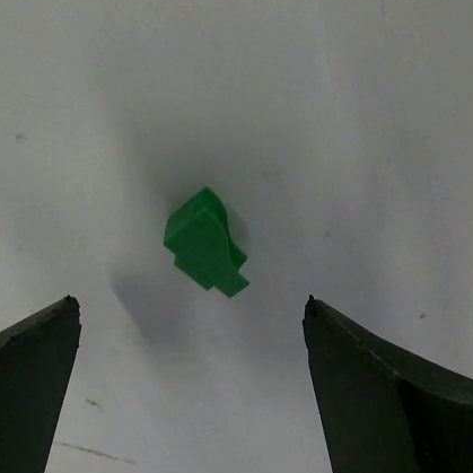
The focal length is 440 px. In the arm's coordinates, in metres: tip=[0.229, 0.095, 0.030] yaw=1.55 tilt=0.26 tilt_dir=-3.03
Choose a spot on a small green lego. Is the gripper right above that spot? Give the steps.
Small green lego: at (207, 242)
Where the gripper would land: (193, 268)
Offset right in the image ≈ 0.006 m
Offset up in the image ≈ 0.023 m
Image right, in the arm's axes = (cos(yaw), sin(yaw)) = (cos(1.55), sin(1.55)) = (0.021, 1.000)
Image up, in the arm's axes = (-sin(yaw), cos(yaw)) = (-1.000, 0.021)
Move = offset right × image right + offset up × image up = 0.006 × (0.021, 1.000) + 0.023 × (-1.000, 0.021) = (-0.023, 0.006) m
New position = tip + move = (0.229, 0.095) + (-0.023, 0.006) = (0.206, 0.101) m
Length of the move = √((-0.023)² + 0.006²) = 0.024 m
Lined up (within 0.02 m)? 0.024 ≥ 0.02, so no
